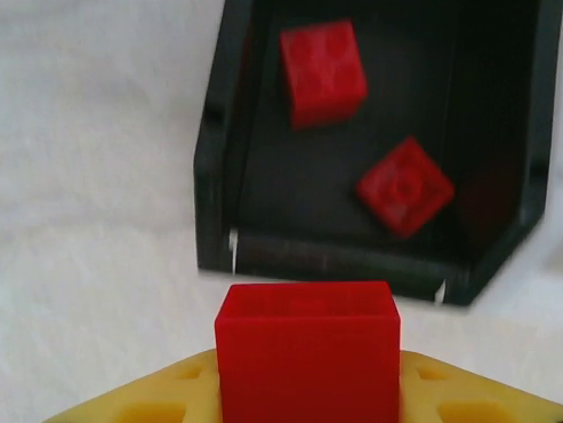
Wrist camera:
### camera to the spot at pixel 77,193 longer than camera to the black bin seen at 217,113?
yes

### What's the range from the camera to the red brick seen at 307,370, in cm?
7.4

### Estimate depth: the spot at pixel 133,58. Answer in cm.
22.7

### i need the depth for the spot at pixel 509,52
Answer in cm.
17.2

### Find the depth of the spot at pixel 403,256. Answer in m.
0.181

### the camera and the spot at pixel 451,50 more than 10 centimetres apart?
yes

